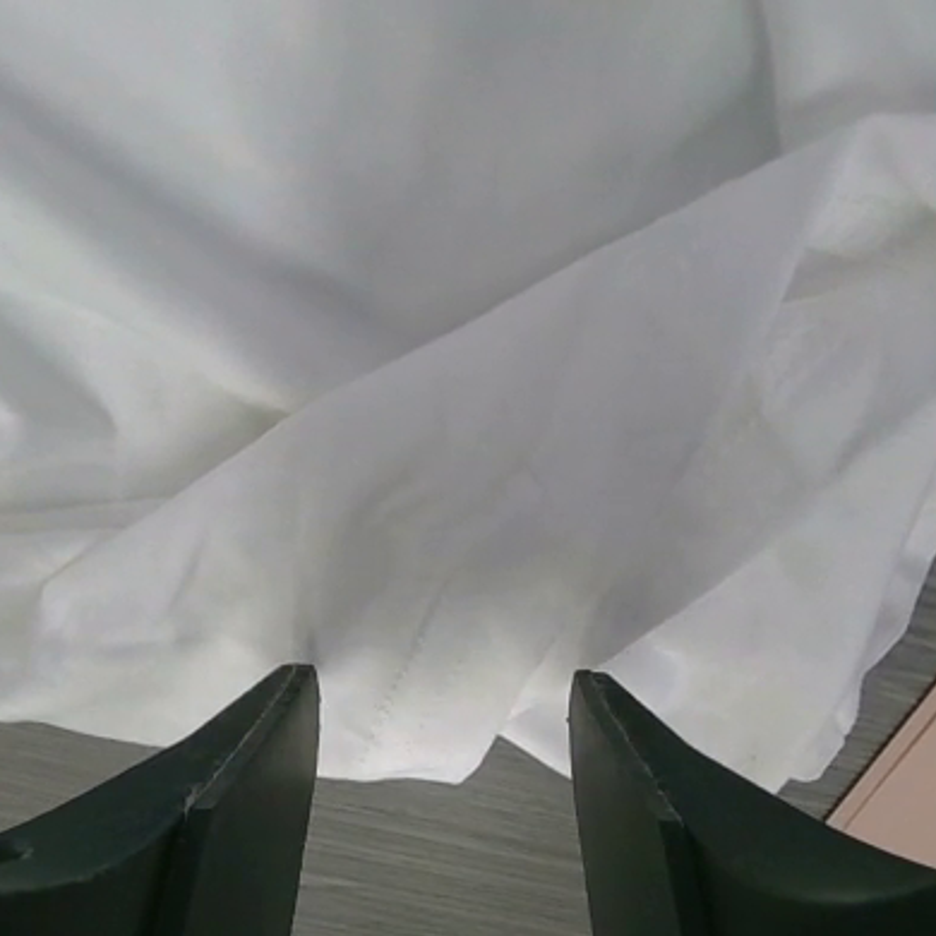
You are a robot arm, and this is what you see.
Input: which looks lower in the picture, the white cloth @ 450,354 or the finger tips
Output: The finger tips
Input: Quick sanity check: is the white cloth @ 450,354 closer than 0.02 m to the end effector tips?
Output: No
